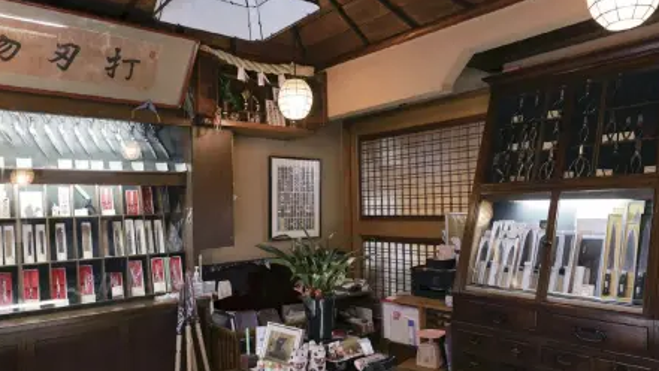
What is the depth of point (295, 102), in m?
4.062
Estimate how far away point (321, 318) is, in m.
2.611
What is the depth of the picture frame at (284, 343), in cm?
241.4
